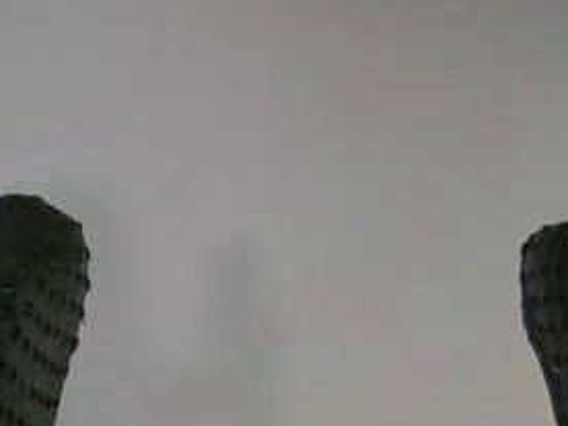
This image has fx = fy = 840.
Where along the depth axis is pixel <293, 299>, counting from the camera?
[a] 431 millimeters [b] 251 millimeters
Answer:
b
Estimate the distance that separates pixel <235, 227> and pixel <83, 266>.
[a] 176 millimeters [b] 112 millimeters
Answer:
a
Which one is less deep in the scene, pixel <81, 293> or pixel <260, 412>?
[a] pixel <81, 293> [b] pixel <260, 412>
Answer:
a
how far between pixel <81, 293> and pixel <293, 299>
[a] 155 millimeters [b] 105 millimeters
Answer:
a
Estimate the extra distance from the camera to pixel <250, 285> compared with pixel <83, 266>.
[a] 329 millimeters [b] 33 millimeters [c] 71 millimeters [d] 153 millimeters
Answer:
d
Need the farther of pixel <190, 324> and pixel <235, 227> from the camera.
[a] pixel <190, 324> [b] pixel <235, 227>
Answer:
b
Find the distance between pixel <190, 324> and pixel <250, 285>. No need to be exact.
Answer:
26 millimeters
